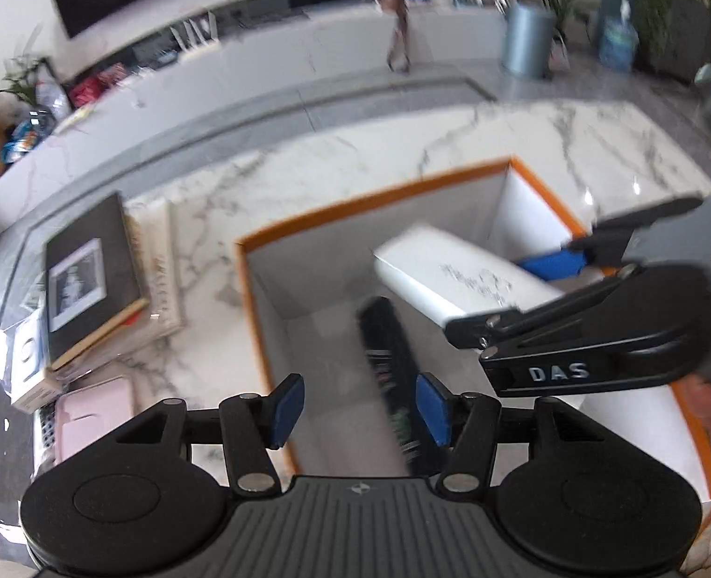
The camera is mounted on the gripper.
distance camera to the dark bottle seen at (390, 364) - 0.237 m
the pink case seen at (94, 416) depth - 0.236 m
the point at (615, 415) depth value - 0.213 m
distance camera to the dark book seen at (90, 279) - 0.276 m
farther object (the orange-rimmed box seen at (339, 210) | the point at (297, 84)) - the point at (297, 84)
depth to the point at (366, 20) - 1.128 m
measured distance the dark bottle seen at (390, 364) to the point at (615, 415) - 0.197 m
